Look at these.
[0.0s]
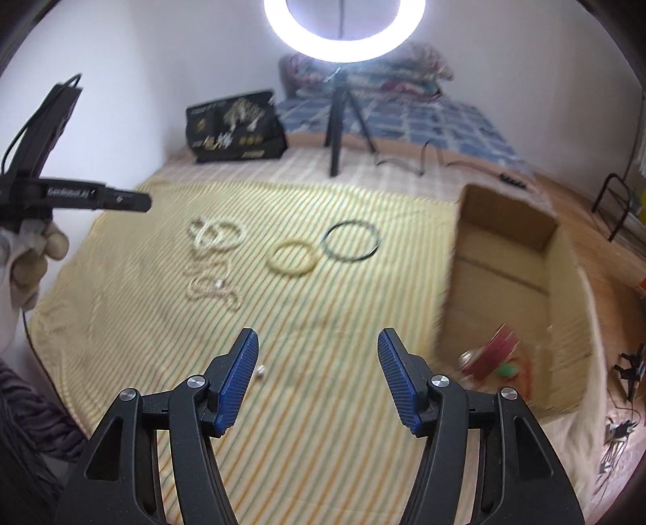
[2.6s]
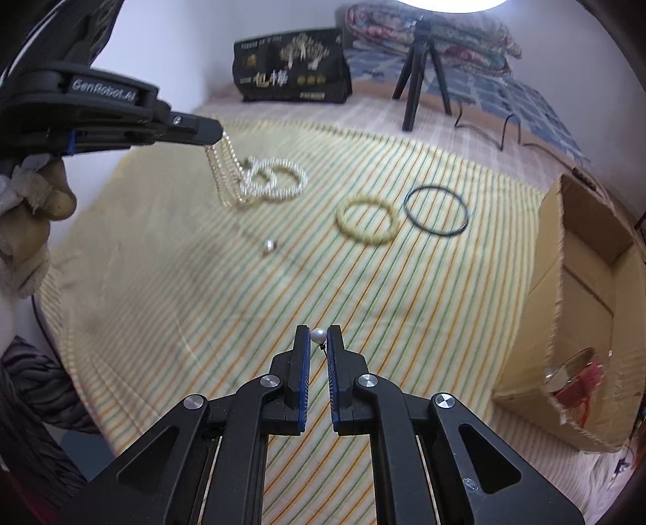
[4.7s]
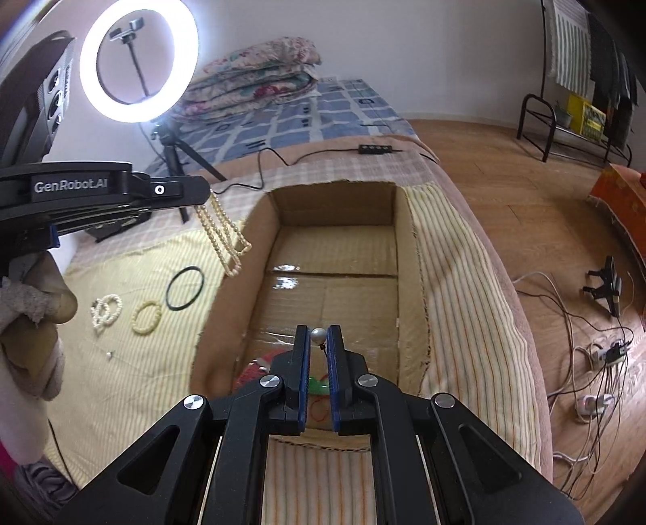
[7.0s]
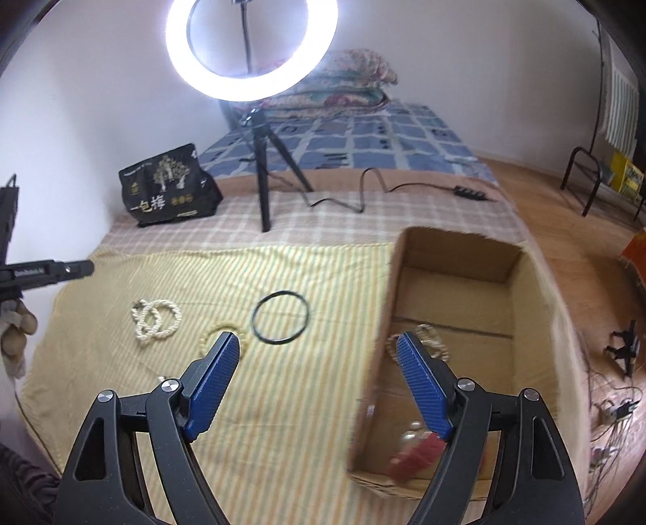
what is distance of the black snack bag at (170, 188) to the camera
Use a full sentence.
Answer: The distance between the lens and the black snack bag at (170, 188) is 424 mm.
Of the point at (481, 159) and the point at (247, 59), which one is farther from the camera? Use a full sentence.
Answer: Comparing how far the point at (247, 59) and the point at (481, 159) are from the camera, the farther is the point at (481, 159).
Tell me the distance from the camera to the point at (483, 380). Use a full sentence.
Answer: The depth of the point at (483, 380) is 194 mm.
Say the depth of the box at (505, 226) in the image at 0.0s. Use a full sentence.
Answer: Along the camera's viewing axis, the box at (505, 226) in the image at 0.0s is 275 mm out.
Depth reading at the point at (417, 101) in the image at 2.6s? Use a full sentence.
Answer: The point at (417, 101) in the image at 2.6s appears at a camera distance of 297 mm.
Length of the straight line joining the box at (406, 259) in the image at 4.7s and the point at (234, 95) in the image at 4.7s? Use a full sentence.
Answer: Measured point to point, the box at (406, 259) in the image at 4.7s and the point at (234, 95) in the image at 4.7s are 1105 mm apart.
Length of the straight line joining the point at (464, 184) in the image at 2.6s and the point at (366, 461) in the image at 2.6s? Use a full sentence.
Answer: The distance from the point at (464, 184) in the image at 2.6s to the point at (366, 461) in the image at 2.6s is 288 mm.
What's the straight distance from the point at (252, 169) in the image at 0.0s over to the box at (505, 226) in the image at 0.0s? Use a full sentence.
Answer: The point at (252, 169) in the image at 0.0s and the box at (505, 226) in the image at 0.0s are 459 mm apart.
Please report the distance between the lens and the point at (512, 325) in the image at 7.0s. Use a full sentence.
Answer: The point at (512, 325) in the image at 7.0s lies at roughly 221 mm from the camera.
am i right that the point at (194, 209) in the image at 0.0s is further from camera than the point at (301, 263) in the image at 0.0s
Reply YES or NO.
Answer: YES
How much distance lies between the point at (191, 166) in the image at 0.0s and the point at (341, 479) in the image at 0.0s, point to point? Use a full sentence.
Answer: The direct distance between the point at (191, 166) in the image at 0.0s and the point at (341, 479) in the image at 0.0s works out to 648 mm.
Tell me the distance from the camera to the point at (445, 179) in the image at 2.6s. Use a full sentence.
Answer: From the look of it, the point at (445, 179) in the image at 2.6s is 248 mm from the camera.
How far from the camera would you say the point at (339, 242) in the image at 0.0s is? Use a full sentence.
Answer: The point at (339, 242) in the image at 0.0s appears at a camera distance of 306 mm.
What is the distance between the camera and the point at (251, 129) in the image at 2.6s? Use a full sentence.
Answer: The depth at the point at (251, 129) in the image at 2.6s is 344 mm.
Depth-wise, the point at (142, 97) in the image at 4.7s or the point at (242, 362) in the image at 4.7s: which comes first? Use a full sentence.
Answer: Between the point at (142, 97) in the image at 4.7s and the point at (242, 362) in the image at 4.7s, the one more in the foreground is the point at (242, 362) in the image at 4.7s.
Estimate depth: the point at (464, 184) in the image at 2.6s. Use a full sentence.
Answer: From the look of it, the point at (464, 184) in the image at 2.6s is 241 mm from the camera.
